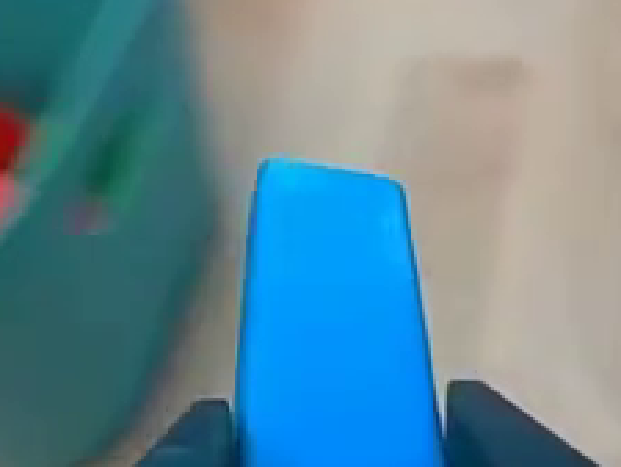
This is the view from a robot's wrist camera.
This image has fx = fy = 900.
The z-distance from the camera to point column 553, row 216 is 30.9 centimetres.
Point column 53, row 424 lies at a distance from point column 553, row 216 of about 17.6 centimetres.
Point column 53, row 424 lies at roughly 25.0 centimetres from the camera.
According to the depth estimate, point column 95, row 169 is 23.0 centimetres from the camera.
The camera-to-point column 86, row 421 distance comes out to 26.0 centimetres.
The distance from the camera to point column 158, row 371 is 29.5 centimetres.
